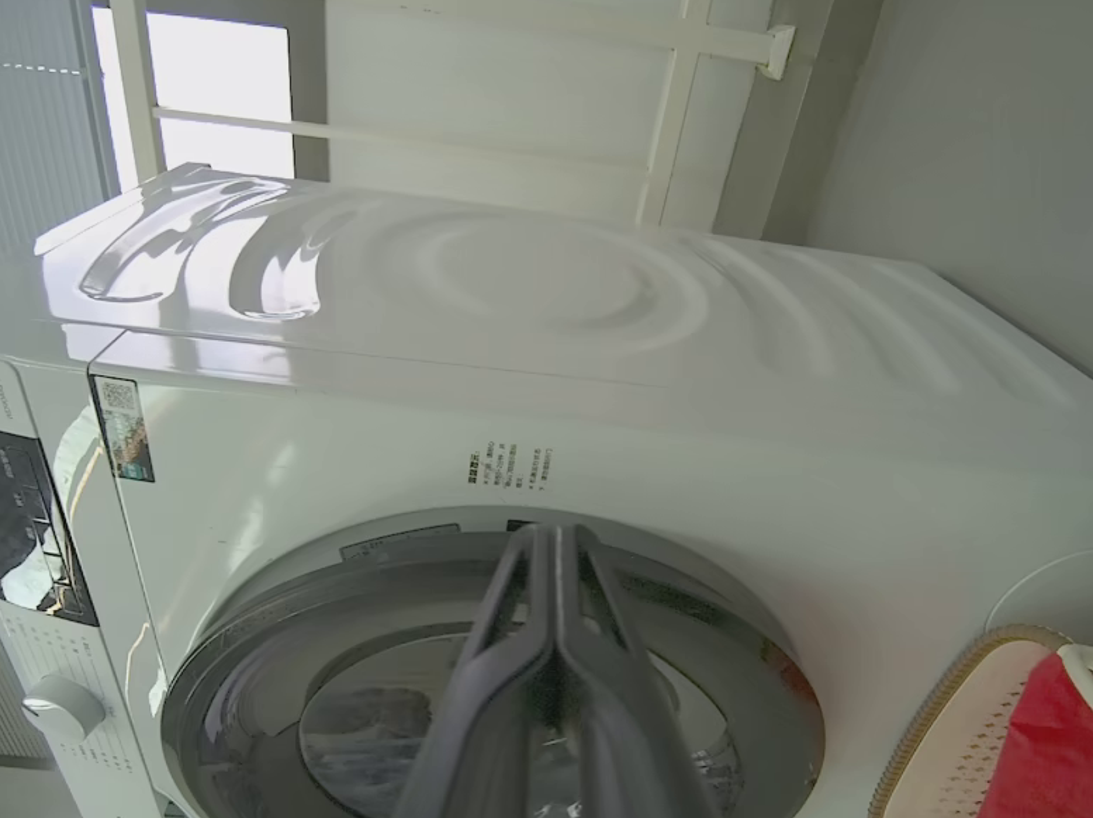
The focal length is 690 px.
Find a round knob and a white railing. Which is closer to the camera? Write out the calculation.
Round knob: at (61, 706), depth ≈ 52.5 cm
White railing: at (692, 45), depth ≈ 100.9 cm
Depths: 52.5 < 100.9
Closer to the camera: round knob
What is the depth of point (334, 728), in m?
0.52
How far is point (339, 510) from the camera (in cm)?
41.7
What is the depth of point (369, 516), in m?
0.42
